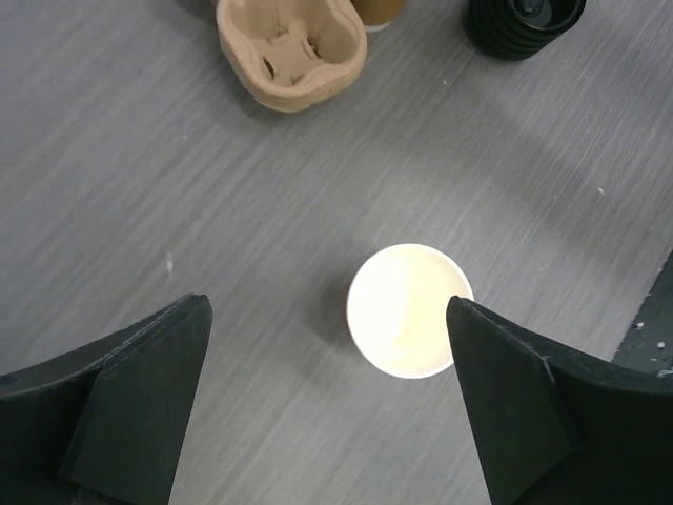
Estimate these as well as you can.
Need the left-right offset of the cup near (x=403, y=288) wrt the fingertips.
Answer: Around 6.1 centimetres to the right.
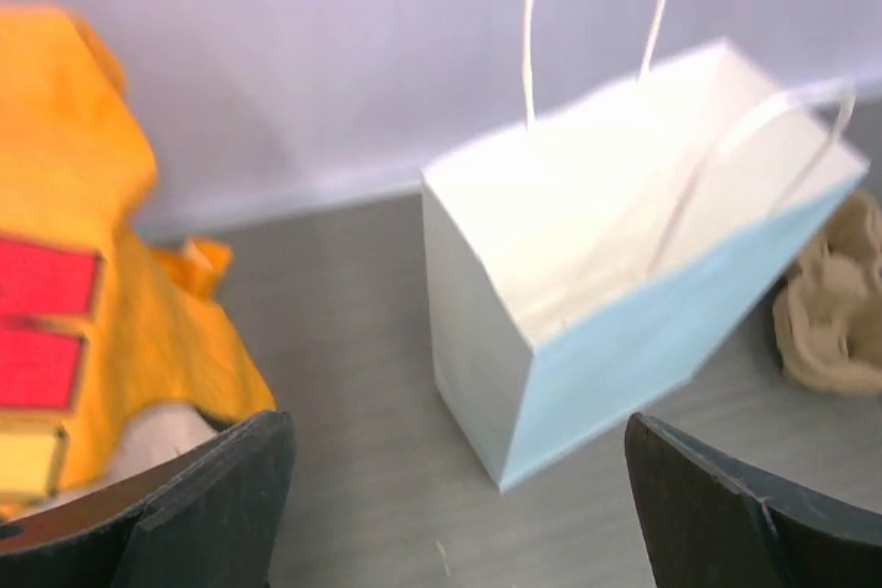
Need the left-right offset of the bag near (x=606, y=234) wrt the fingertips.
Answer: Around 10.8 centimetres to the right.
